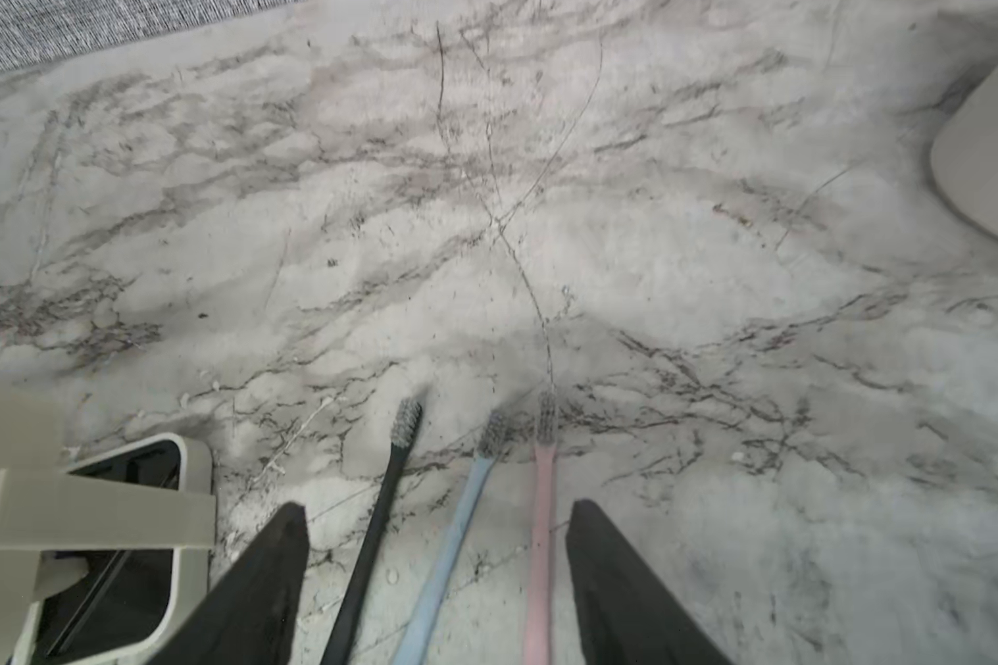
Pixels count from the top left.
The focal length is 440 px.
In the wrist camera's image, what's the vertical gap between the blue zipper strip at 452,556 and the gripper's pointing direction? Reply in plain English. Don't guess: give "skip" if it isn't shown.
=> skip
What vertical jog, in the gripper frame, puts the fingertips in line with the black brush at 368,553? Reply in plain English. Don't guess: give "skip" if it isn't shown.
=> Should be 93 mm down.
